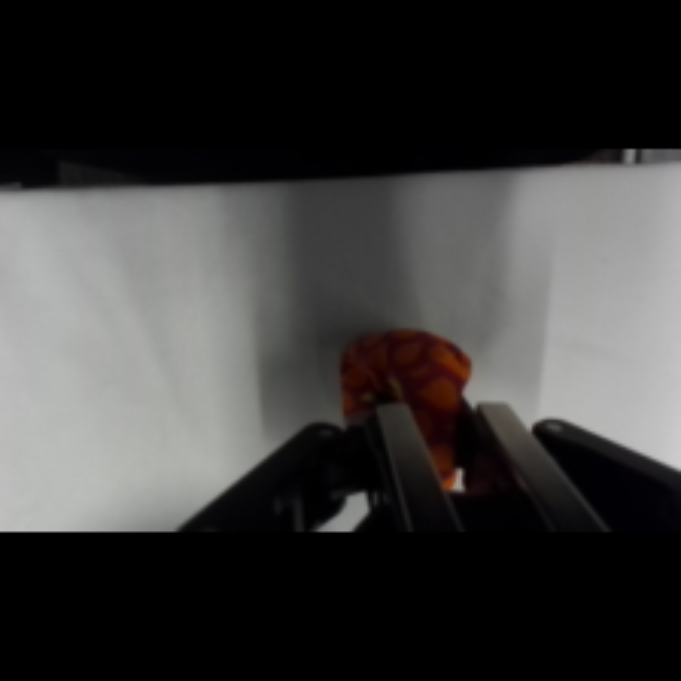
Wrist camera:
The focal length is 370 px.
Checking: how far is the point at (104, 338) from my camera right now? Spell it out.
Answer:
One hundred sixty-six millimetres
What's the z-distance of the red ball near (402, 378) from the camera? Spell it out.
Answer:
One hundred thirty-two millimetres
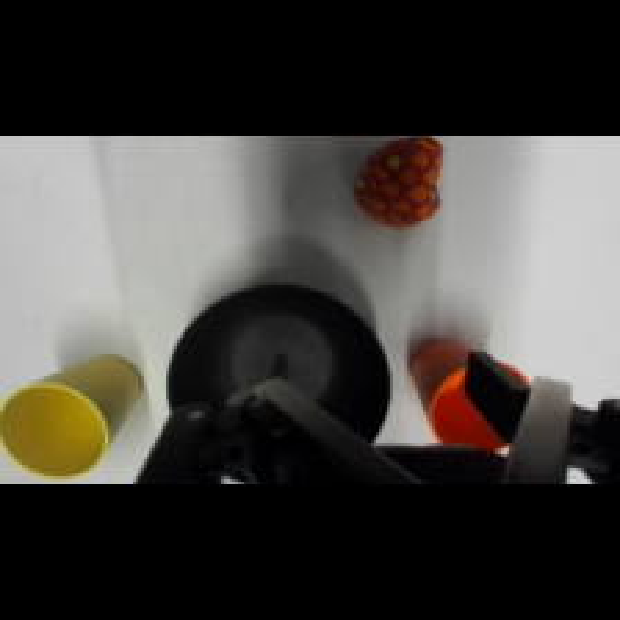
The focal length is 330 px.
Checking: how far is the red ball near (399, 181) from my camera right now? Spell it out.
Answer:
Two hundred thirty-eight millimetres
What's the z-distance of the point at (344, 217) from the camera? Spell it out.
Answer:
Two hundred ninety-one millimetres
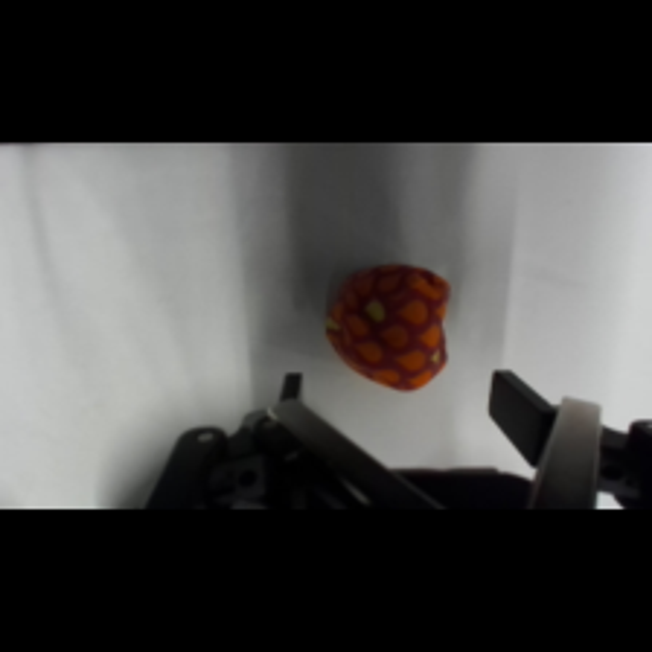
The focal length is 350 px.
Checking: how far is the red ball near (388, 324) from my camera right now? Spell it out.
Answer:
One hundred sixty-one millimetres
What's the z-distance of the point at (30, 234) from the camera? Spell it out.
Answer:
One hundred ninety-two millimetres
